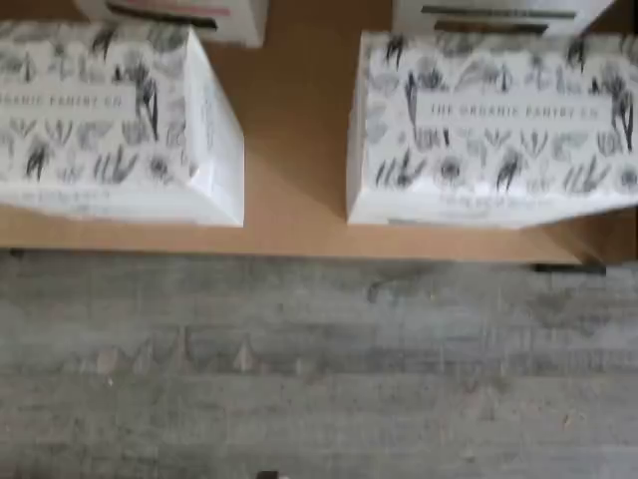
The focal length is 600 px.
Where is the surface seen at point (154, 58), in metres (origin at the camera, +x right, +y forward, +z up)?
(-0.069, 0.239, 0.076)

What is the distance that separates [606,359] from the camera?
49.7 cm

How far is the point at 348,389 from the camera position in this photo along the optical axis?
0.49 metres

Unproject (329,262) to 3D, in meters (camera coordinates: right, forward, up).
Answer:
(0.001, 0.496, -0.010)

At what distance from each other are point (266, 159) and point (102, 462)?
27.3 centimetres

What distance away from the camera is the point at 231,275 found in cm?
49.3

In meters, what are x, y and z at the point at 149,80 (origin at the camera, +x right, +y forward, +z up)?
(-0.071, 0.239, 0.067)

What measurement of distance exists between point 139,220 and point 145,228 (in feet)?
0.14

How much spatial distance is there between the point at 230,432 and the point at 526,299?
10.42 inches

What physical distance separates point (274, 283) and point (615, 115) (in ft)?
1.01

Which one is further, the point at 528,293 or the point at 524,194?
the point at 528,293

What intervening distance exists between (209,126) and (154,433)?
30.7 cm

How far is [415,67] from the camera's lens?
24.0 cm

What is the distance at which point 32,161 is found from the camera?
0.24 meters

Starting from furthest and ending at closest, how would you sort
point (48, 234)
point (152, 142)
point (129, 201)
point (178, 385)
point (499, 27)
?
point (178, 385) > point (48, 234) > point (499, 27) > point (129, 201) > point (152, 142)

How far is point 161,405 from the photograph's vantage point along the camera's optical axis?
0.48 metres

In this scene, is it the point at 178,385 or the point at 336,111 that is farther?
the point at 178,385

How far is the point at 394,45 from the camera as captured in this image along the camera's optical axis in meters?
0.24

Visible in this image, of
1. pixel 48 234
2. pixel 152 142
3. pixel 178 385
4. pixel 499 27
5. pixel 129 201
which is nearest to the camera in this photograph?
pixel 152 142

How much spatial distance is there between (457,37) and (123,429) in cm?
39.3

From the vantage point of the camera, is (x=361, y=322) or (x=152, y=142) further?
(x=361, y=322)

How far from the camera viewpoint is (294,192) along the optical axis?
426 mm

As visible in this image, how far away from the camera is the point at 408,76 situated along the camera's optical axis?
24.0 cm
